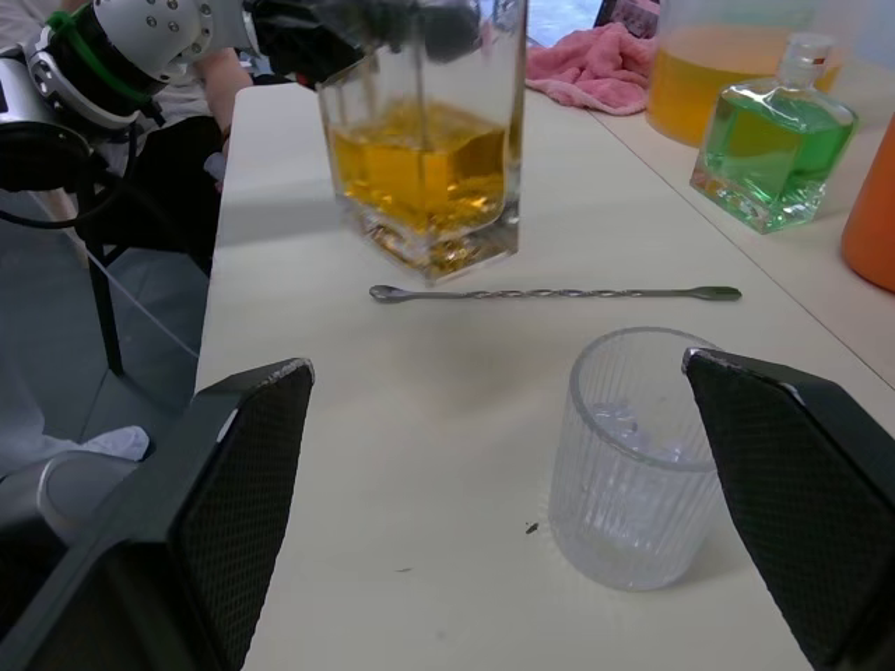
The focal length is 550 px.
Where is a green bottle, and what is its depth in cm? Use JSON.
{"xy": [778, 136], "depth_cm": 39.9}
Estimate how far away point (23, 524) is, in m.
0.38
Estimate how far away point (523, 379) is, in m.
0.32
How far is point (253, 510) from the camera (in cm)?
7.3
